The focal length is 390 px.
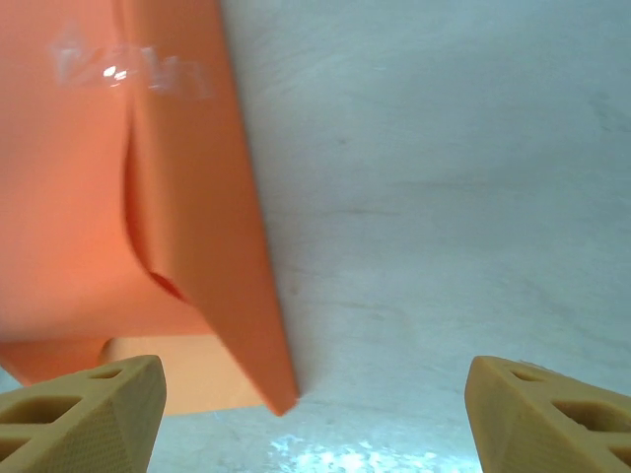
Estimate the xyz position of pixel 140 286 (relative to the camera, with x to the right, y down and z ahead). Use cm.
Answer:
(-6.7, 2.0, 15.0)

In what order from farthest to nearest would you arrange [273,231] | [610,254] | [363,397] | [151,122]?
[273,231], [363,397], [151,122], [610,254]

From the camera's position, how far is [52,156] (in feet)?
0.571

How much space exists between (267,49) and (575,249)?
181mm

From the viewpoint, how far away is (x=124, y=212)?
14.8cm

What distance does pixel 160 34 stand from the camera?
6.85 inches

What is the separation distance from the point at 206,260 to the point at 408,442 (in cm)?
11.7

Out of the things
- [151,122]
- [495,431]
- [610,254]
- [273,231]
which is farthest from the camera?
[273,231]

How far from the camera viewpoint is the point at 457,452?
6.18 inches

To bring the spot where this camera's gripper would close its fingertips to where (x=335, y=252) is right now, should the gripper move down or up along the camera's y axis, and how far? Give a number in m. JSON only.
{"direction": "up", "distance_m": 0.025}

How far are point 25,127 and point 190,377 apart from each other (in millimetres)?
157

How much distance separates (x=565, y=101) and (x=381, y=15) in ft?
0.304

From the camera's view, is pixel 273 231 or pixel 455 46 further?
pixel 273 231

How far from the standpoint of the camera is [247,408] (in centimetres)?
20.8

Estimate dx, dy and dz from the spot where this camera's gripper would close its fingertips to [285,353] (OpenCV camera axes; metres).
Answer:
(-0.014, 0.025, 0.099)

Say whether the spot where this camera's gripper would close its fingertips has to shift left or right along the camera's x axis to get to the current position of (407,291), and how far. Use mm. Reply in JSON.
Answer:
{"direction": "right", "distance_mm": 41}

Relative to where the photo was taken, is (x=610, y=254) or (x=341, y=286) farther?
(x=341, y=286)

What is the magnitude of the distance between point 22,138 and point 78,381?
16.1cm

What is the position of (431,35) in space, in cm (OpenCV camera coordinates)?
(5.3, -8.9, 17.3)

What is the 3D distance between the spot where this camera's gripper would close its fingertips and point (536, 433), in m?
0.047

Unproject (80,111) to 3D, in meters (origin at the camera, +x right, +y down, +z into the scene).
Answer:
(-0.102, -0.053, 0.168)

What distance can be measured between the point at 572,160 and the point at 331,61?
0.119 meters

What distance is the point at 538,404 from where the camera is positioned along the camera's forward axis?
6.8cm

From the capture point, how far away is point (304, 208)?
0.653ft

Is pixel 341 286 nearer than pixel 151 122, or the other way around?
pixel 151 122

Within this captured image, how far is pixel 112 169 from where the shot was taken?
15.4cm

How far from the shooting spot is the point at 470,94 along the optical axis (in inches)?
6.45
